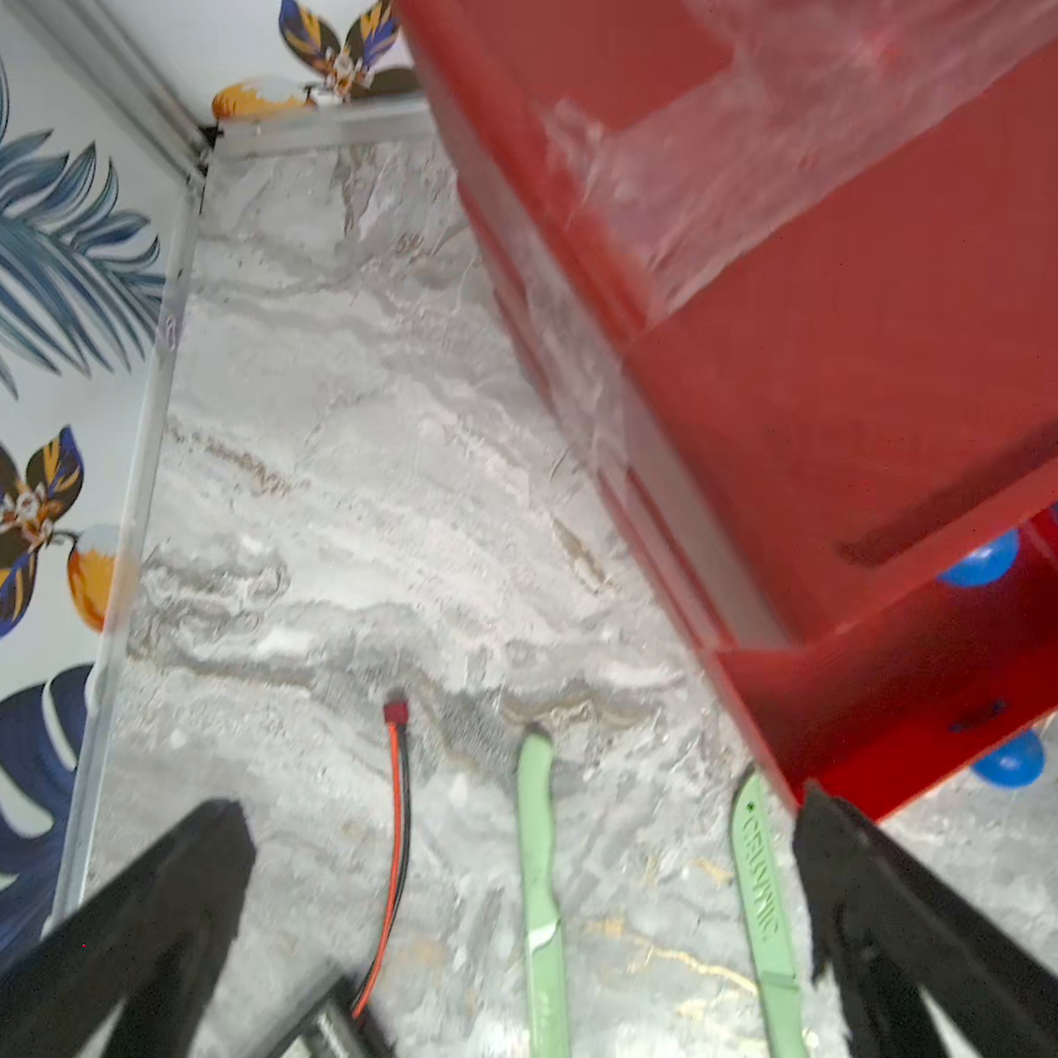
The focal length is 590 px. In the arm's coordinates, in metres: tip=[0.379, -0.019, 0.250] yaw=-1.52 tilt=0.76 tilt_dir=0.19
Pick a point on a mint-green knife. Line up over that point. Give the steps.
Mint-green knife: at (547, 972)
Spot straight below the gripper: (588, 730)
Gap right in the image ≈ -0.025 m
Gap up in the image ≈ -0.109 m
Image right, in the arm's axes = (cos(yaw), sin(yaw)) = (cos(-1.52), sin(-1.52)) = (0.051, -0.999)
Image up, in the arm's axes = (-sin(yaw), cos(yaw)) = (0.999, 0.051)
Move = gap right × image right + gap up × image up = -0.025 × (0.051, -0.999) + (-0.109) × (0.999, 0.051) = (-0.110, 0.019) m
New position = tip + move = (0.379, -0.019) + (-0.110, 0.019) = (0.269, 0.000) m
Distance to move = √((-0.110)² + 0.019²) = 0.112 m
Lined up to begin with (within 0.02 m)? 0.112 ≥ 0.02, so no
